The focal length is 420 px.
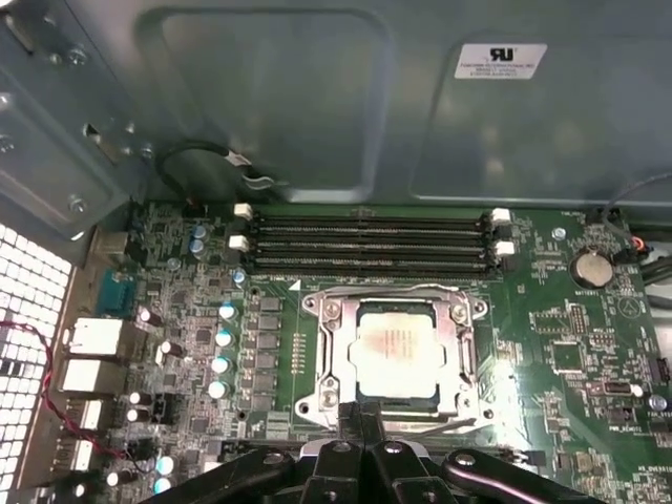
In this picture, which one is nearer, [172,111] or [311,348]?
[172,111]

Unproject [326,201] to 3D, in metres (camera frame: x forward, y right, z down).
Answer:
(0.259, -0.005, -0.035)

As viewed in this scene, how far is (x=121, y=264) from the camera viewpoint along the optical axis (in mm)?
235

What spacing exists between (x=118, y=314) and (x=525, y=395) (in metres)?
0.224

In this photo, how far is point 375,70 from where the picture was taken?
16.2 centimetres

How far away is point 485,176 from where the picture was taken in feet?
0.751

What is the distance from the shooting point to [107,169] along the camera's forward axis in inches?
7.35

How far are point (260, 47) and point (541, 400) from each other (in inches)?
8.40

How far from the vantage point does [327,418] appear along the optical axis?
0.695ft

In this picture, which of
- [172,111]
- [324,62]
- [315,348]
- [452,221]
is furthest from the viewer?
[452,221]

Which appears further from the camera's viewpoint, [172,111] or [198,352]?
[198,352]

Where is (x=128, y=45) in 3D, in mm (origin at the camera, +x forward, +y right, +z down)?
(153, -77, -79)

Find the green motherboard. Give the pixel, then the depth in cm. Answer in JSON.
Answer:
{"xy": [588, 336], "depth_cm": 22.8}

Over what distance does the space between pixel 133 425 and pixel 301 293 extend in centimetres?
11.1

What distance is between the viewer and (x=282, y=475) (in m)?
0.103

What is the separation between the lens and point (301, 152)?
216mm

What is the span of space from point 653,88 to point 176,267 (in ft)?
0.807

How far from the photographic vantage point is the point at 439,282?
0.239 metres
